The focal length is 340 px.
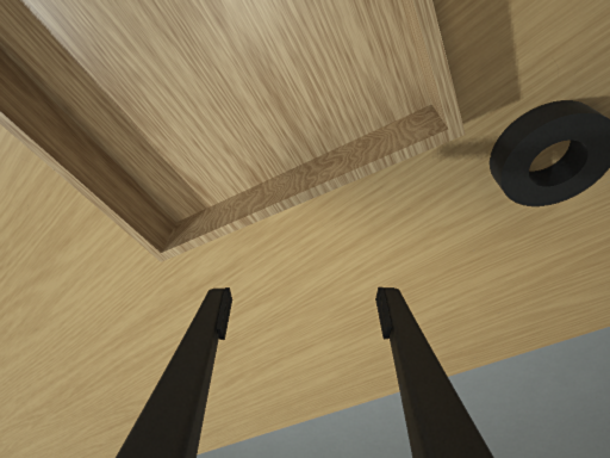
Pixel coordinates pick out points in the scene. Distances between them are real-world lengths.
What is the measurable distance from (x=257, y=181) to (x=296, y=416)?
0.44 m

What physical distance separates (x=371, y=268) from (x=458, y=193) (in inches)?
3.83

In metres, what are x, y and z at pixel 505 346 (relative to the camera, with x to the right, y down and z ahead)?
(0.224, 0.131, 0.375)

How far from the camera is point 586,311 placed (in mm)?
329

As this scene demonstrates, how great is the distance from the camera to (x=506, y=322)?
345 millimetres

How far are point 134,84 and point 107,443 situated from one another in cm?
71.6

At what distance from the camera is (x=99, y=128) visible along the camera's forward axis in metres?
0.21

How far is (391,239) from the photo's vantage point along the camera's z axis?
0.27 m

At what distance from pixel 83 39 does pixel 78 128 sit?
0.181ft

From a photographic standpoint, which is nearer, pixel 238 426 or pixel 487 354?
pixel 487 354

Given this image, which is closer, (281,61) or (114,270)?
(281,61)

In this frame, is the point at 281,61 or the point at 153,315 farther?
the point at 153,315

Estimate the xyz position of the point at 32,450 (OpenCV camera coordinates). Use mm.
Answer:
(-554, 450, 683)

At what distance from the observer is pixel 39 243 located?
11.43 inches

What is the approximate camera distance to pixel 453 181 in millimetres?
237

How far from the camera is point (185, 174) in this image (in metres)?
0.24

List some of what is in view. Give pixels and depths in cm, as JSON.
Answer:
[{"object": "tray", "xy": [221, 103], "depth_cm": 20.2}]

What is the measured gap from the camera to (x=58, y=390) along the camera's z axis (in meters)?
0.49
